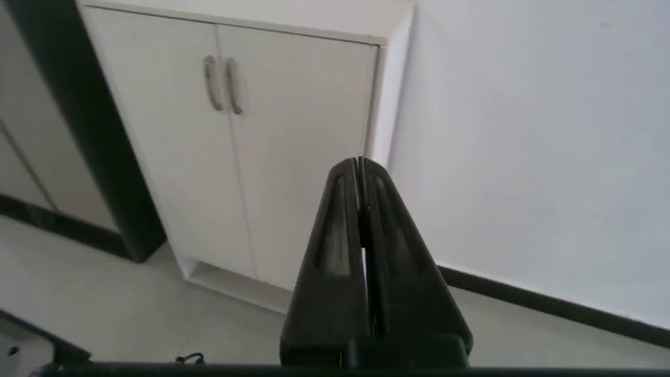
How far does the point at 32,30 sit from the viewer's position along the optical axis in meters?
0.776

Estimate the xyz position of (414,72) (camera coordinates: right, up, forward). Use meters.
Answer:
(0.204, 0.288, 0.851)

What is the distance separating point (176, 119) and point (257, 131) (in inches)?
7.78

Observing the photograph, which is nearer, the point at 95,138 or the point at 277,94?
the point at 277,94

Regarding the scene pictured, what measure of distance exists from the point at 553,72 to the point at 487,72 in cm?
13.9

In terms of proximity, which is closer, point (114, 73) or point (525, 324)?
point (114, 73)

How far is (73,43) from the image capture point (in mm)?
867

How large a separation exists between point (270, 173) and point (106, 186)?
0.642 m

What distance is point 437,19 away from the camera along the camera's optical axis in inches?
29.74

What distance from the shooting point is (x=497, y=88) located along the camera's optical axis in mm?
813

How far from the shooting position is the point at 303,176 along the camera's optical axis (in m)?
0.779

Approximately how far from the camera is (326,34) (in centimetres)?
56.3

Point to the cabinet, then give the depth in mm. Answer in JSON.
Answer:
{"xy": [241, 136], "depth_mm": 755}

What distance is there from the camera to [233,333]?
1023 mm

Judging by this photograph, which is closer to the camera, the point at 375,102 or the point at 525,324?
the point at 375,102

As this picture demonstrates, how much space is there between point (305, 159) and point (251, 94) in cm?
17.4

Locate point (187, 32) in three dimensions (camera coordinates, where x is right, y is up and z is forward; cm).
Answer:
(-26.5, 28.3, 62.0)

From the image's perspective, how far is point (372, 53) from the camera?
0.566 meters
